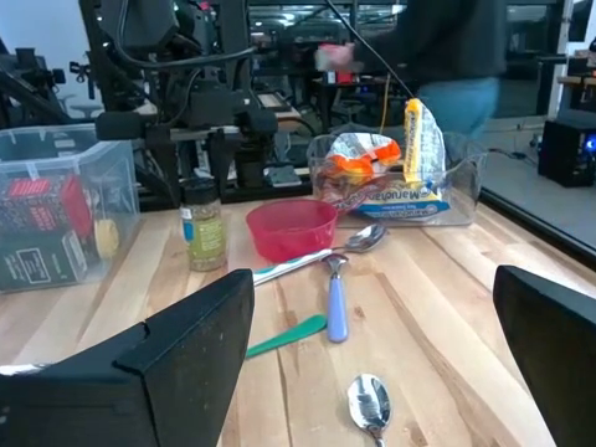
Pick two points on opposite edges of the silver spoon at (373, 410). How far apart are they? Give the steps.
True size: about 2.8 cm
Endpoints: (350, 410), (390, 410)
Size in pixels = 390 - 350 = 40 px
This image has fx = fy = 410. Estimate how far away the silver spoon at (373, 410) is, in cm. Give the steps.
Distance from the camera = focal length * true size / size in pixels = 410 * 2.8 / 40 = 28.7 cm
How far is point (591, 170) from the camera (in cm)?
319.3
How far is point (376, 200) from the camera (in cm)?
59.2
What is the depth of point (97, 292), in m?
0.446
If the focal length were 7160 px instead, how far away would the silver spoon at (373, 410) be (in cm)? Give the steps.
Distance from the camera = focal length * true size / size in pixels = 7160 * 2.8 / 40 = 501.2 cm
